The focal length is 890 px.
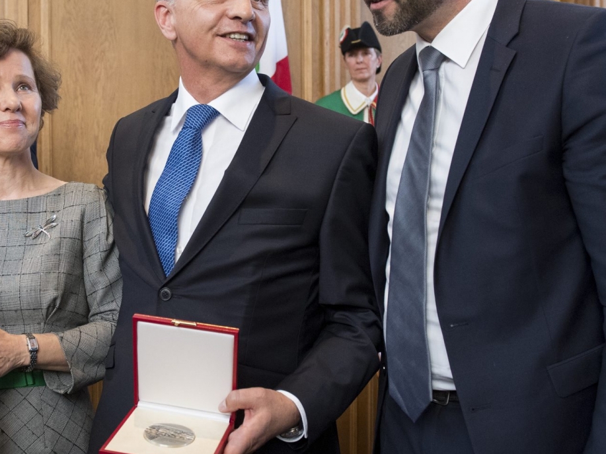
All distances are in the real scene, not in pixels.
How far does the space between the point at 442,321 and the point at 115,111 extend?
278 cm

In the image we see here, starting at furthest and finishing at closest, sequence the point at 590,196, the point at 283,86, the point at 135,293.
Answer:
the point at 283,86 > the point at 135,293 > the point at 590,196

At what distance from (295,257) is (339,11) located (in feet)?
9.63

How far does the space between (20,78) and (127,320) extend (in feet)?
2.02

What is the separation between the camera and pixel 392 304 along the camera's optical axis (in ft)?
5.33

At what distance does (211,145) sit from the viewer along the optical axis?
1.78 metres

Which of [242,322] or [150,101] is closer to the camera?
[242,322]

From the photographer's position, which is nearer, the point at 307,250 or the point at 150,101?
the point at 307,250

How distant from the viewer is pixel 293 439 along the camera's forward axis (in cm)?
161

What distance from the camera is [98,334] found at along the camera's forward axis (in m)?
1.81

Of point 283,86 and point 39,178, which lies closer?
point 39,178

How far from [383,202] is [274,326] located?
0.31m

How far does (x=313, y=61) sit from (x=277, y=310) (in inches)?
113

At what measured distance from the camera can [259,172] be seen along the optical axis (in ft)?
5.50

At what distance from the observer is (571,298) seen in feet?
4.87

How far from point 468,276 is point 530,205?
15 cm

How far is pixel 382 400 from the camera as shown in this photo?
1752mm

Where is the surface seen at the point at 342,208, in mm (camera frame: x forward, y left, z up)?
(1679, -71, 35)

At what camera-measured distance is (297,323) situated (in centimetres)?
168

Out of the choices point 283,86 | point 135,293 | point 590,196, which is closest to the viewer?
point 590,196

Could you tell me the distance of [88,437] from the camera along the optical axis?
6.21 feet

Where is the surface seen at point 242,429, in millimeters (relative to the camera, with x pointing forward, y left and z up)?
(1484, 102, -335)

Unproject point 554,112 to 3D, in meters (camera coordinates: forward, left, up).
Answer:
(1.46, -0.39, 0.18)
